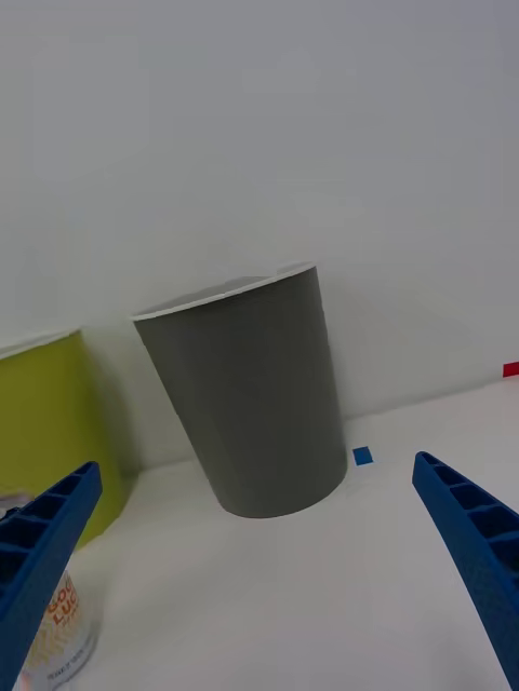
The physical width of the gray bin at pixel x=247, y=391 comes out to 16.4cm.
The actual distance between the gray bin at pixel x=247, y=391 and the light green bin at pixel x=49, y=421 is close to 22.0cm.
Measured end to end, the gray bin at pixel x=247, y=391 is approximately 28.7cm.
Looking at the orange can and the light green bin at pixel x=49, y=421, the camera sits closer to the orange can.
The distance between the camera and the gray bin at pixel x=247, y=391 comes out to 38.1cm.
